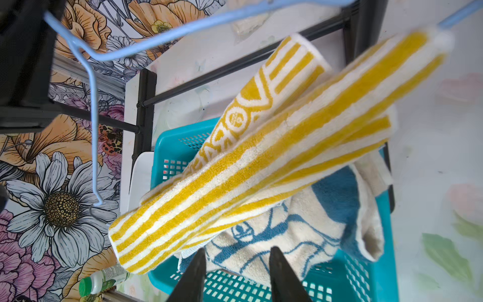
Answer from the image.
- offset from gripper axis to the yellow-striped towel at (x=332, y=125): 7.5 cm right; 4.9 cm up
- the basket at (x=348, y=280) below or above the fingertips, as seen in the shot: below
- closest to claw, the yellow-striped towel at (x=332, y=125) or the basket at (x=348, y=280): the yellow-striped towel
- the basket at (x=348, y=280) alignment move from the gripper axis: 14.3 cm right; 14.3 cm down
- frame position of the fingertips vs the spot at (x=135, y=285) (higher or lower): higher
